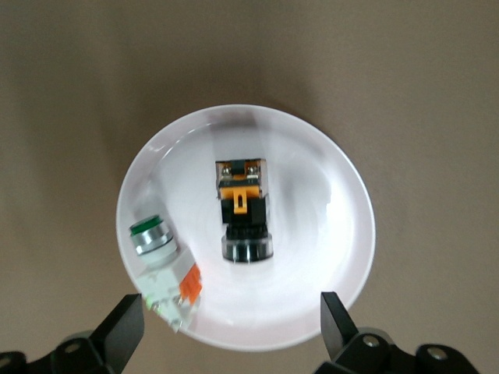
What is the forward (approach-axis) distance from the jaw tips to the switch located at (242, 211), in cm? Around 2.1 centimeters to go.
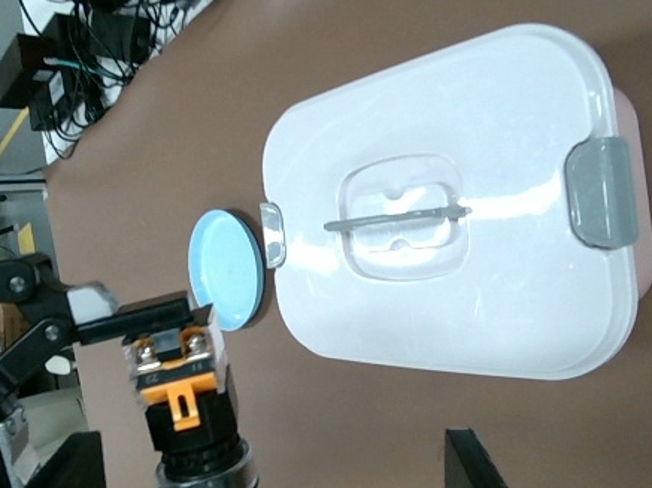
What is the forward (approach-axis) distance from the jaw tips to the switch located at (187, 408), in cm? Around 6.5 centimeters to go.
